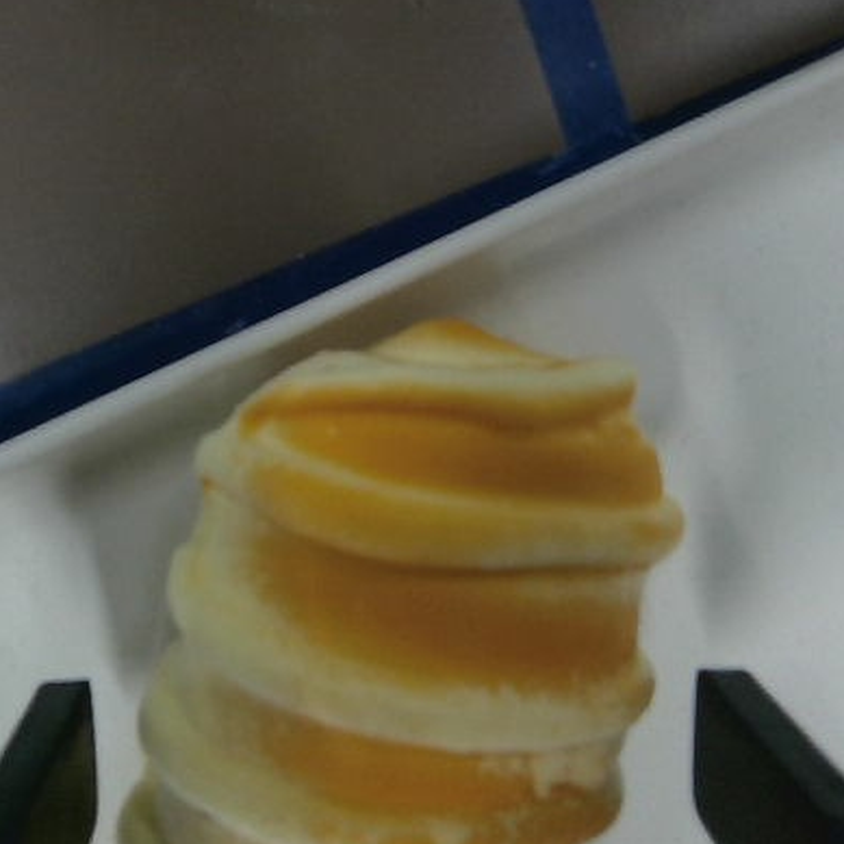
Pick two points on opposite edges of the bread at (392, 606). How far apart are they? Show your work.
Physical size ≈ 6.2 cm
Edge pixels: (172, 566), (646, 654)
Apparent size = √((646 − 172)² + (654 − 566)²) = 482 px
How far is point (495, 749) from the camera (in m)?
0.12
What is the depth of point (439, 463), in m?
0.12
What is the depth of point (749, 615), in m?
0.17
